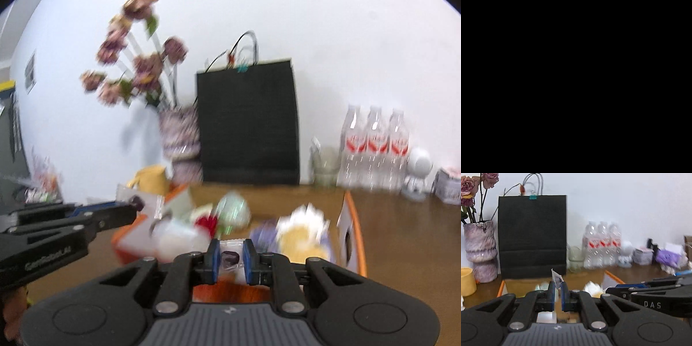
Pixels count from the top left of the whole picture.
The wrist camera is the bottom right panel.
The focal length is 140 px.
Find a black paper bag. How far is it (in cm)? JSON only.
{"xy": [532, 236], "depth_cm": 48.6}
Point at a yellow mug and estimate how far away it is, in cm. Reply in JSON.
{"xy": [462, 282], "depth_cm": 37.2}
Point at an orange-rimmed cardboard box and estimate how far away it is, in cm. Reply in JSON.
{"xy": [613, 277], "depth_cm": 39.4}
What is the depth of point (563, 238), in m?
0.506
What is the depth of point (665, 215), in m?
0.734
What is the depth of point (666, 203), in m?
0.712
